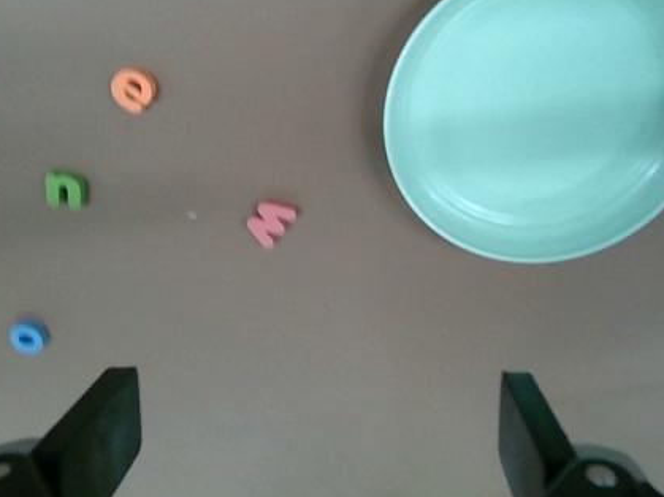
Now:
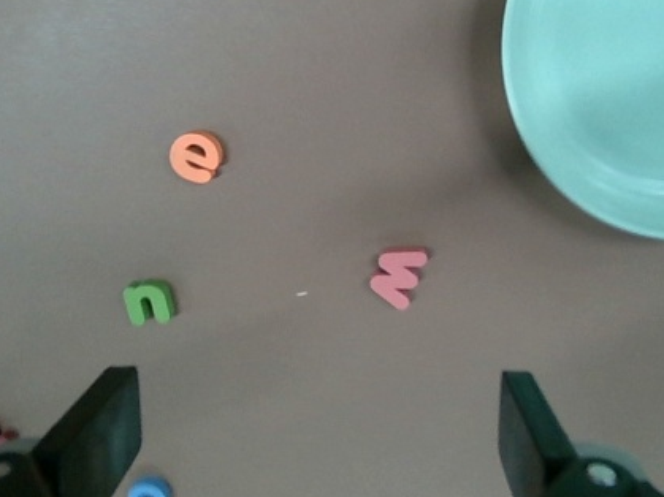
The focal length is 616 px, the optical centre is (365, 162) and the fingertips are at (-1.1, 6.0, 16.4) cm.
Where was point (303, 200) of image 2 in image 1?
[210, 146]
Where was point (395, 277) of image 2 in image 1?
[267, 223]
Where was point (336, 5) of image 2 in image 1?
[276, 6]
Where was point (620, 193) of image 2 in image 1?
[447, 207]
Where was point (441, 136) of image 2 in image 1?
[330, 127]
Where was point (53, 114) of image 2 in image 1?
[20, 21]
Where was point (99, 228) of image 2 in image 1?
[37, 122]
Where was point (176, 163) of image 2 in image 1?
[116, 91]
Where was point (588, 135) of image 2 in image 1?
[437, 157]
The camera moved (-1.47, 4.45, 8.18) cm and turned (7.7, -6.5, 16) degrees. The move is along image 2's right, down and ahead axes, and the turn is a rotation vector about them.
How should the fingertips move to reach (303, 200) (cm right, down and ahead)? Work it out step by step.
Match in image 1: (210, 146)
Lens distortion: small
With the camera's turn undone = (210, 146) rotated by (-7.7, 6.5, -16) degrees = (294, 261)
Shift in y = 261 − 200 = 61 px
Pixels from centre = 261 − 162 = 99 px
Depth = (focal length × move down − pixels from centre × move ahead) / shift = (616 × 4.45 − 99 × 8.18) / 61 = (2741.2 − 809.82) / 61 = 1931.38 / 61 = 31.7 cm
Right of the camera = (x − centre x) × depth / focal length = (303 − 365) × 31.7 / 616 = -3.2 cm
Down from the camera = (y − centre y) × depth / focal length = (200 − 162) × 31.7 / 616 = 2.0 cm
Offset = (right, down, depth) − fingertips = (-3.2, 2.0, 31.7) − (-1.1, 6.0, 16.4) = (-2.1, -4.0, 15.3) cm
Would the fingertips close on that exact spot? no
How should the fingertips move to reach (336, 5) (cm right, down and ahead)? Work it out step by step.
Match in image 1: (276, 6)
Lens distortion: small
With the camera's turn undone = (276, 6) rotated by (-7.7, 6.5, -16) degrees = (320, 112)
Shift in y = 112 − 5 = 107 px
Pixels from centre = 112 − 162 = -50 px
Depth = (focal length × move down − pixels from centre × move ahead) / shift = (616 × 4.45 − (-50) × 8.18) / 107 = (2741.2 − (-409)) / 107 = 3150.2 / 107 = 29.4 cm
Right of the camera = (x − centre x) × depth / focal length = (336 − 365) × 29.4 / 616 = -1.4 cm
Down from the camera = (y − centre y) × depth / focal length = (5 − 162) × 29.4 / 616 = -7.5 cm
Offset = (right, down, depth) − fingertips = (-1.4, -7.5, 29.4) − (-1.1, 6.0, 16.4) = (-0.3, -13.5, 13.0) cm
Would the fingertips close on that exact spot? no
